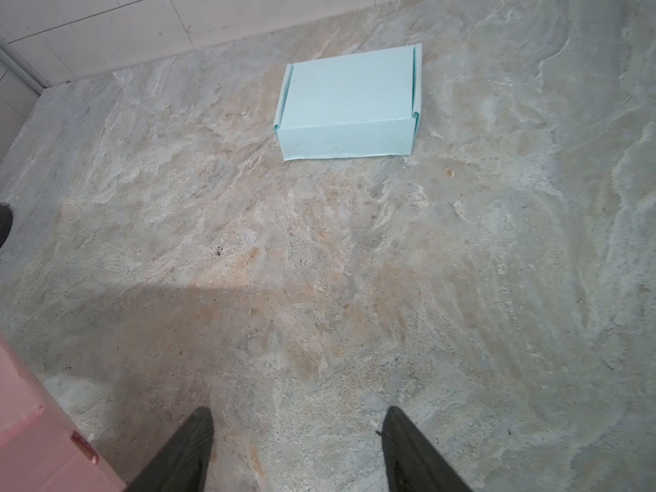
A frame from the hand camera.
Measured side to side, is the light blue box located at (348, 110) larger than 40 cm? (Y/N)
N

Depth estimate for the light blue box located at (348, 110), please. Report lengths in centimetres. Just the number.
29.8

